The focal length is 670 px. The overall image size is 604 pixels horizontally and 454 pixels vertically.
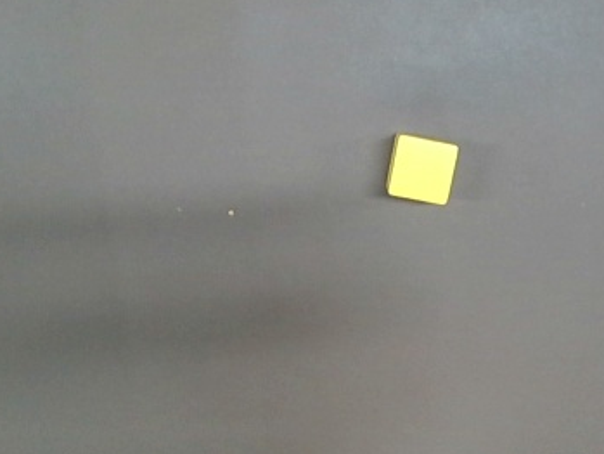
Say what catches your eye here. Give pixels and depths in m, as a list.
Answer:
- block [421,170]: 0.548 m

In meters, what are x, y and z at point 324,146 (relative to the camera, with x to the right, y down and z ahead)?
(0.021, -0.069, 0.580)

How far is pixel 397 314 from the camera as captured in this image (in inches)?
23.69

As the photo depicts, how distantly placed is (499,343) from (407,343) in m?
0.09

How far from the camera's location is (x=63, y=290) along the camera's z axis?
2.067 ft

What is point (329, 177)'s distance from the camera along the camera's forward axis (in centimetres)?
58.4

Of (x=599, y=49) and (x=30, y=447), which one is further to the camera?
(x=30, y=447)

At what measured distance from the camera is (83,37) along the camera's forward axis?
583 millimetres

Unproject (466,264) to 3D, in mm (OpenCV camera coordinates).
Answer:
(147, 33, 586)

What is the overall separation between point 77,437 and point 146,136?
29.1 centimetres

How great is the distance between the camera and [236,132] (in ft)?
1.92

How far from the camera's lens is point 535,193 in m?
0.57

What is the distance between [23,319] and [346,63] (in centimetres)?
36.8

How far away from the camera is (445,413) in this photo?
0.62 metres

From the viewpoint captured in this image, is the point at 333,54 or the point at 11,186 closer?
the point at 333,54

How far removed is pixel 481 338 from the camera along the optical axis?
0.60 metres

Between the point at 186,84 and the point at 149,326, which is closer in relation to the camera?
the point at 186,84

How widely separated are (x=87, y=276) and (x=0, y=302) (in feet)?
0.27
